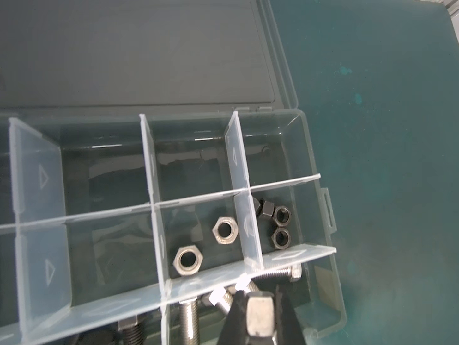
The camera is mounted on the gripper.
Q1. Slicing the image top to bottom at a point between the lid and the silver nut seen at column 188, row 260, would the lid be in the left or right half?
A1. left

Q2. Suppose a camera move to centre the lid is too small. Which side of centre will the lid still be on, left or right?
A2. left

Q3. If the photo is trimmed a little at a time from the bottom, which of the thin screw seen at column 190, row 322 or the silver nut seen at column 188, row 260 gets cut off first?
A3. the thin screw

